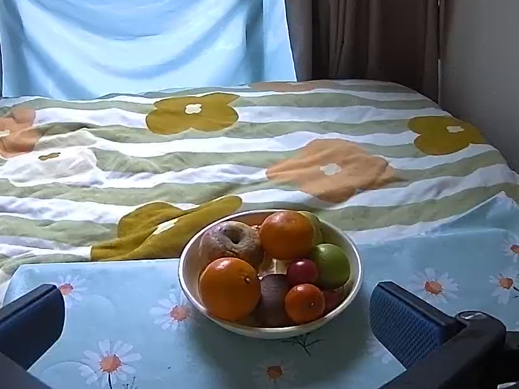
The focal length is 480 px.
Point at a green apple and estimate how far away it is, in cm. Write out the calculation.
Position in the image: (332, 265)
Edge pixels: (329, 243), (336, 288)
Size in the image = √((336 - 329)² + (288 - 243)²) = 46 px
Physical size ≈ 4.8 cm
Depth = focal length · physical size / size in the image = 480 · 4.8 / 46 = 50.1 cm
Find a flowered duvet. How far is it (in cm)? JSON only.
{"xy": [97, 172], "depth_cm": 113.4}
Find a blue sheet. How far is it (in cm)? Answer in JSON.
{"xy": [141, 13], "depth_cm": 167.0}
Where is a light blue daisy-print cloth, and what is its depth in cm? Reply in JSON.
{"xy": [160, 370], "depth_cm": 43.2}
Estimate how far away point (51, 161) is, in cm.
118.2
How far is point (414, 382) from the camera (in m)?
0.072
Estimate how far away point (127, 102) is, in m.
1.436
